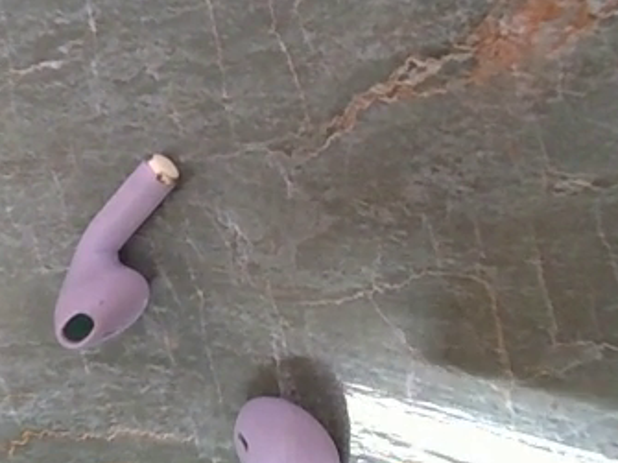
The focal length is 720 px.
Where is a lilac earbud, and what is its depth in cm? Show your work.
Pixel: (100, 305)
Edges: (84, 348), (156, 156)
Size in the image = sqrt((156 - 84)^2 + (348 - 156)^2) = 205 px
Real size ≈ 3.1 cm
Distance = focal length * real size / size in the image = 720 * 3.1 / 205 = 10.9 cm
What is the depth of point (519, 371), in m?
0.11
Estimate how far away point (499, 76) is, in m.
0.09
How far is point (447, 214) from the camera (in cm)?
10.2
